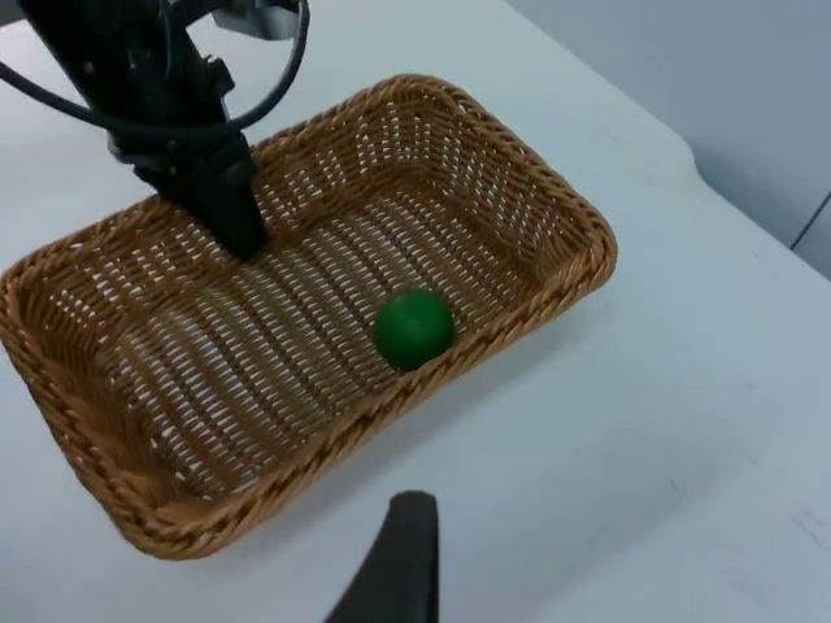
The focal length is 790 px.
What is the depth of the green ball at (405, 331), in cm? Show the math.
Real size ≈ 5.4 cm
Opposite edges: (377, 349), (447, 306)
Apparent size = √((447 - 377)² + (349 - 306)²) = 82 px
Distance from the camera = focal length × real size / apparent size = 790 × 5.4 / 82 = 52.0 cm
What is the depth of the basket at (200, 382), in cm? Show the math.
Real size ≈ 33.7 cm
Opposite edges: (60, 444), (521, 142)
Apparent size = √((521 - 60)² + (444 - 142)²) = 551 px
Distance from the camera = focal length × real size / apparent size = 790 × 33.7 / 551 = 48.3 cm
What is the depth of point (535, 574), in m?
0.498
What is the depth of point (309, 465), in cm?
38.3
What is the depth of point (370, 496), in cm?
51.6
